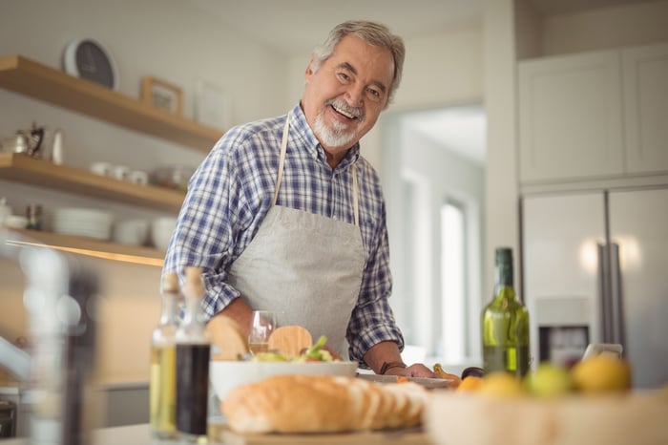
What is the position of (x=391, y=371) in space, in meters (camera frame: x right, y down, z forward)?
(0.13, 0.33, 1.78)

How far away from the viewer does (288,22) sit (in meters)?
4.91

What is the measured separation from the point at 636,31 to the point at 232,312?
379cm

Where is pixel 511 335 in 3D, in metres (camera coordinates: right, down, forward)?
(0.28, 0.17, 1.24)

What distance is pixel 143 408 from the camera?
3.37m

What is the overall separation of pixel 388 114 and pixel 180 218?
3.58 meters

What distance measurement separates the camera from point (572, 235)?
4.16m

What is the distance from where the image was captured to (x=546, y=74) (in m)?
4.38

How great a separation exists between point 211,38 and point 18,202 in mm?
1838

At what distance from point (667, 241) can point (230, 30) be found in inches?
112

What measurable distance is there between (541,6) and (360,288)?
10.5 feet

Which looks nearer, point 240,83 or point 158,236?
point 158,236

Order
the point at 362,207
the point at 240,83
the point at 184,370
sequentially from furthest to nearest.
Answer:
the point at 240,83 > the point at 362,207 > the point at 184,370

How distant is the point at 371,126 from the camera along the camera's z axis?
2107 millimetres

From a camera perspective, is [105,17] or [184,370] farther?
[105,17]

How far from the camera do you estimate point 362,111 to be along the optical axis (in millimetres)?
2021

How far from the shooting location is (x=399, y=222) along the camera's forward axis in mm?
5320

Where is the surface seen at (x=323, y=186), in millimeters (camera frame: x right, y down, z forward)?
(-28, -91, 2031)

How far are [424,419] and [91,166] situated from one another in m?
3.06

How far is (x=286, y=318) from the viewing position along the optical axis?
6.00 ft

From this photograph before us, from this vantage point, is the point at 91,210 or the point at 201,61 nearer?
the point at 91,210

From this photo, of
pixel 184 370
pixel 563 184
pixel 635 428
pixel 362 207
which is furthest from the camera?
pixel 563 184

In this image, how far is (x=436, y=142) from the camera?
7.55 meters
